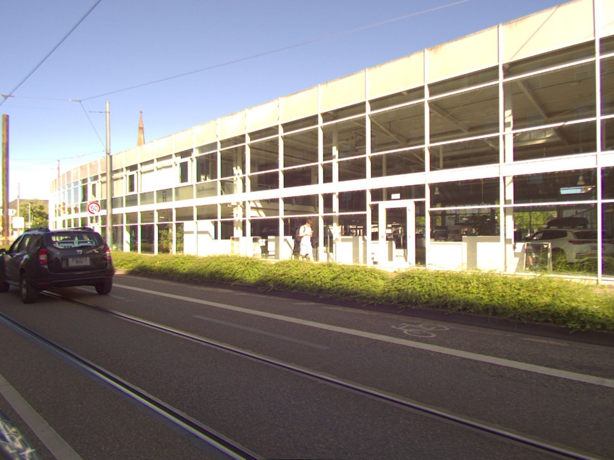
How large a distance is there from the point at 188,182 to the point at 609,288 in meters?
23.2

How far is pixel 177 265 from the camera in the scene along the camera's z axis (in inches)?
504

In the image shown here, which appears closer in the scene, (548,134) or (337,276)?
(337,276)

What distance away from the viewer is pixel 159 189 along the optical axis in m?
23.0

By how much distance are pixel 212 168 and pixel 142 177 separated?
178 inches

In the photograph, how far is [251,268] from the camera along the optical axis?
10753 millimetres

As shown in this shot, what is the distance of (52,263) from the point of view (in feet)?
24.7

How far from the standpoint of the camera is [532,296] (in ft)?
20.0

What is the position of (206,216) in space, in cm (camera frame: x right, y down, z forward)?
(-593, -79, 2247)

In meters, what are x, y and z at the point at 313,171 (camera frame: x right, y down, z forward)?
(0.41, -3.72, 24.92)

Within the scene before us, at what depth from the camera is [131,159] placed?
25593 millimetres

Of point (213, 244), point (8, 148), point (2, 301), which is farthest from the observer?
point (8, 148)

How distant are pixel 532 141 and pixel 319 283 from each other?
1828 cm

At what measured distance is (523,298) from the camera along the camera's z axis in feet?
20.4

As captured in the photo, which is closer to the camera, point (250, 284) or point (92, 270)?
point (92, 270)

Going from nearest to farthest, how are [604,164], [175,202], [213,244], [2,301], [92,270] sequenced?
[92,270], [2,301], [604,164], [213,244], [175,202]

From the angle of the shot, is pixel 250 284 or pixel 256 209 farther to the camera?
pixel 256 209

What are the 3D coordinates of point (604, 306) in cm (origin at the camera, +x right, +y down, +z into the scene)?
(427, 108, 559)

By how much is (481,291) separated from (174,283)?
900 centimetres

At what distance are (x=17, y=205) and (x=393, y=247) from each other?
163 ft

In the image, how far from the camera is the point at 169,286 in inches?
440

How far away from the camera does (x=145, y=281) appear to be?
12403 millimetres

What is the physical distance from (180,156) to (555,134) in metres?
20.5
